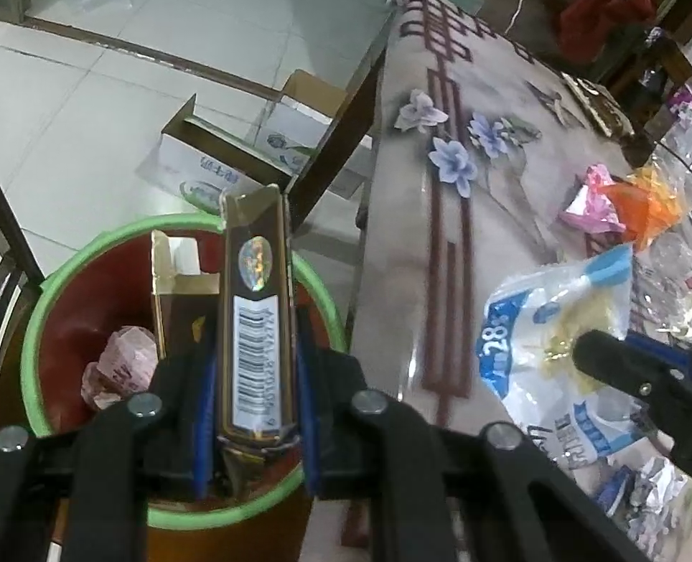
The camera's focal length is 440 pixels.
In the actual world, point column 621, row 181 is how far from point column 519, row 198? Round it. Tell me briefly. ~13 inches
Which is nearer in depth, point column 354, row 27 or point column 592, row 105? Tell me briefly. Should be point column 592, row 105.
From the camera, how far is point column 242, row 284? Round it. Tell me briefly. That's 4 inches.
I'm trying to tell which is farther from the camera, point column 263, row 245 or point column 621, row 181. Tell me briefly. I'd go with point column 621, row 181.
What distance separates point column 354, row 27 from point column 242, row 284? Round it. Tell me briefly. It's about 80 inches.
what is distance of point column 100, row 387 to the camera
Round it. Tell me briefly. The depth is 16 inches.
